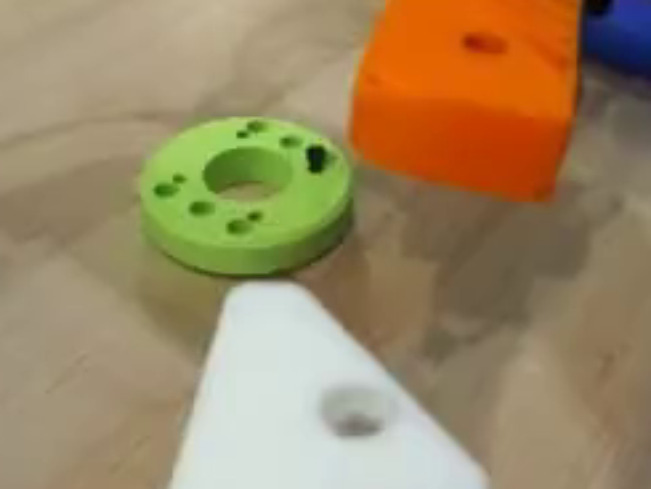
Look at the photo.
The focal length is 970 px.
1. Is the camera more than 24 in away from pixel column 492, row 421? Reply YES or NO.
NO
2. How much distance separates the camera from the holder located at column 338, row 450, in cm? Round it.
13
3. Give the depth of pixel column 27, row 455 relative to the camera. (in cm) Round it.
34
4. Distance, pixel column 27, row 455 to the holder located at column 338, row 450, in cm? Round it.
23
